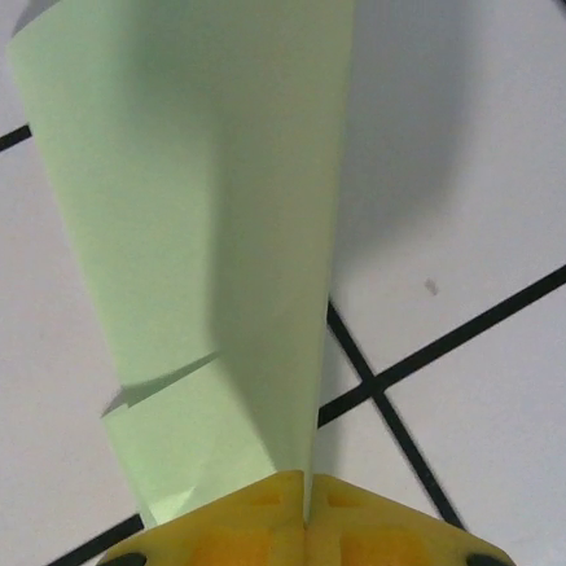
The side of the gripper that the paper at (185, 117) is on is the left.
Ignoring sideways offset, the paper at (185, 117) is ahead of the fingertips along the approach axis by 3 inches.
